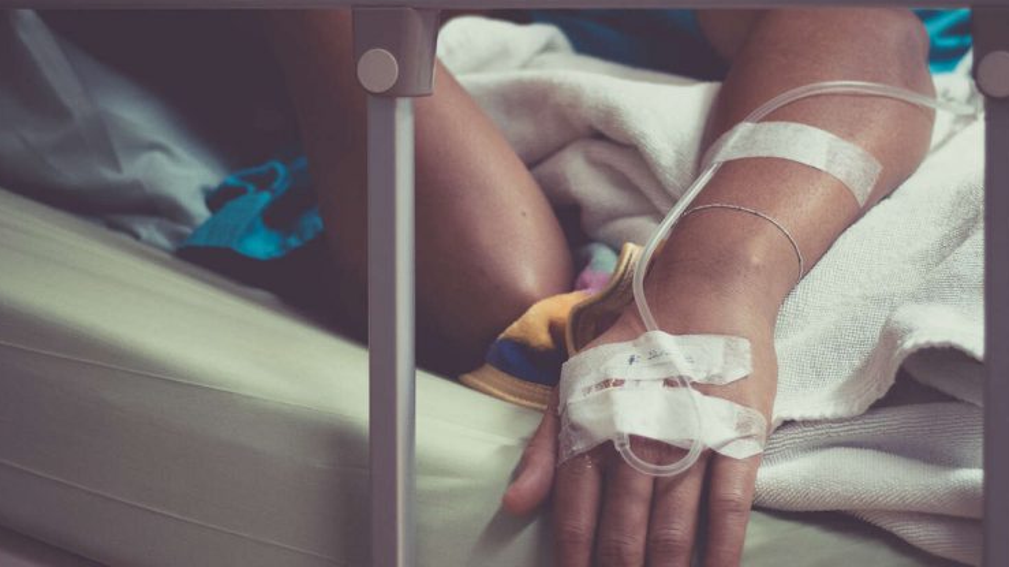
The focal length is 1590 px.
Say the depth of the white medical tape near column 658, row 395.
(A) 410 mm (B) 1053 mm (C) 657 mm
(C)
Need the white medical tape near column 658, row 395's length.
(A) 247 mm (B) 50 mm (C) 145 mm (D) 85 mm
(D)
